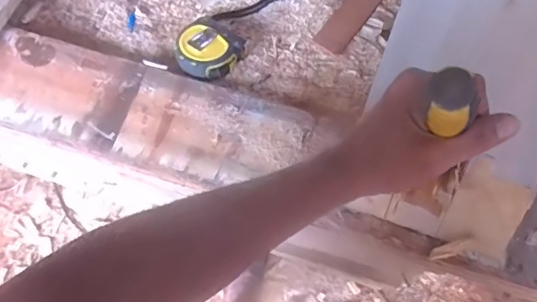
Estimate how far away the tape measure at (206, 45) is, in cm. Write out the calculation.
Opposite edges: (180, 31), (231, 69)
Physical size ≈ 7.4 cm
Apparent size = √((231 − 180)² + (69 − 31)²) = 64 px
Focal length ≈ 490 px
Depth = focal length × physical size ÷ apparent size = 490 × 7.4 ÷ 64 = 56.7 cm
